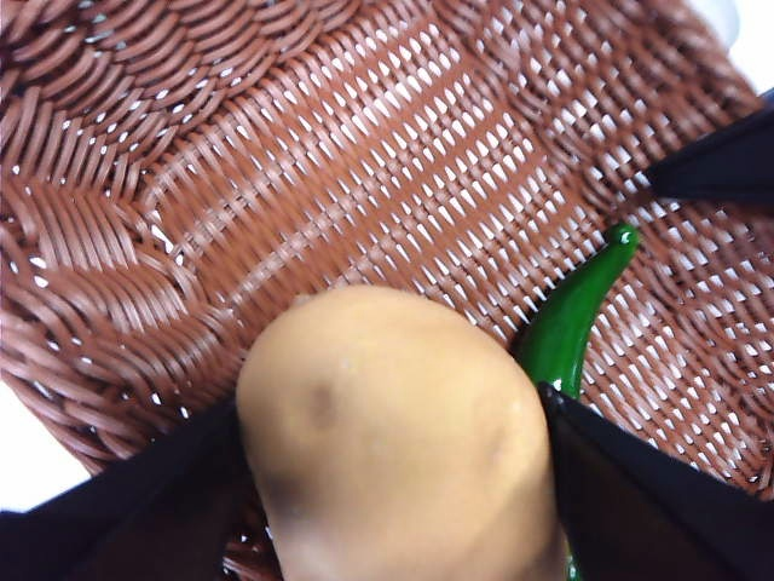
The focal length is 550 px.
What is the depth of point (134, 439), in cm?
13.6
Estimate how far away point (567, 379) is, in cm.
19.4
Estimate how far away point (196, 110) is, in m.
0.20
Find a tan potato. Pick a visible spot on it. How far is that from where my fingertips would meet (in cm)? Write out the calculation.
Where the fingertips would meet: at (395, 402), depth ~ 13.3 cm
Tan potato: at (396, 438), depth ~ 9.5 cm
Forward = object depth - fingertip depth = 9.5 - 13.3 = -3.8 cm
Right of the fingertips ~ 0.0 cm
Down from the fingertips ~ -0.1 cm
Total distance = sqrt(forward**2 + right**2 + down**2) = sqrt((-3.8)**2 + 0.0**2 + (-0.1)**2) = 3.8 cm
